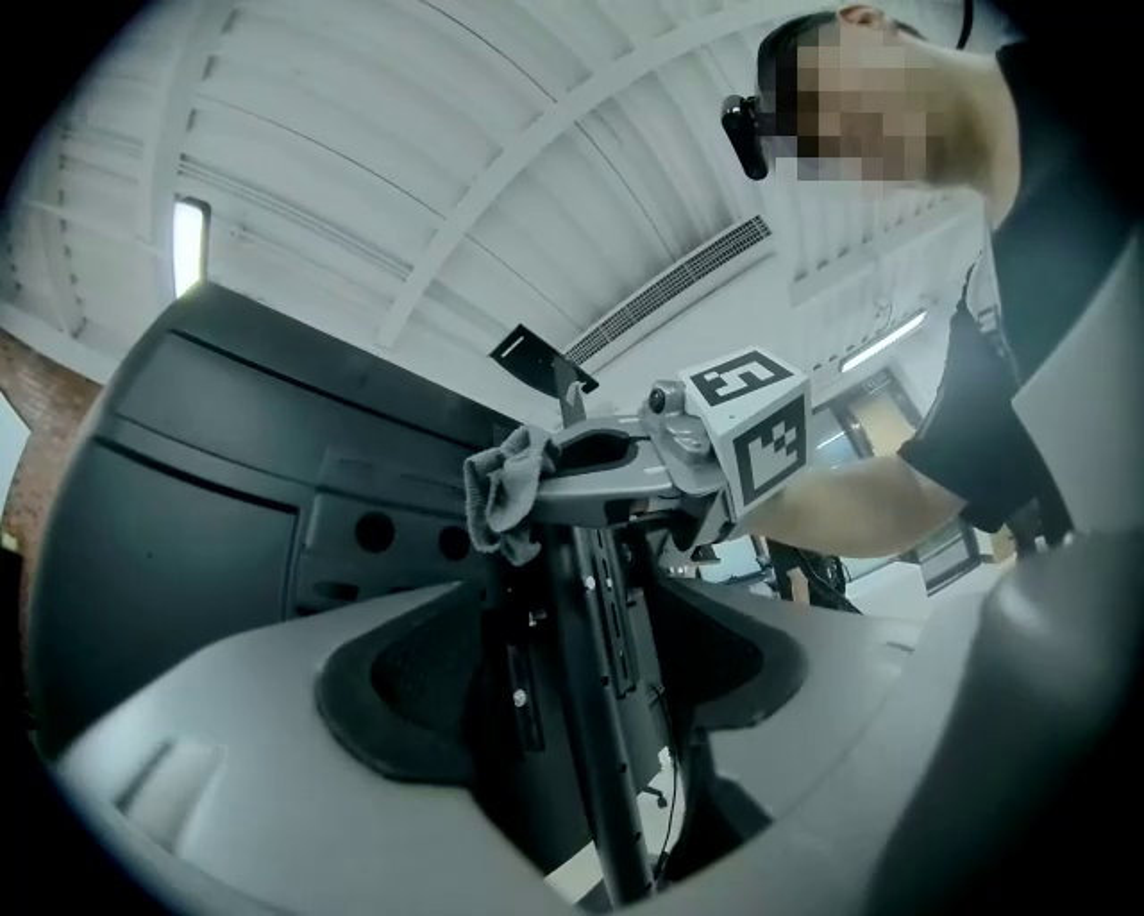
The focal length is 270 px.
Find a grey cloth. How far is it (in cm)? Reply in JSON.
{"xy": [503, 478], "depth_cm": 14.5}
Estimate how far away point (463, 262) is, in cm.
121.4
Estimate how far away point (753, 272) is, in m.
1.16
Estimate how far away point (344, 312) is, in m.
1.22
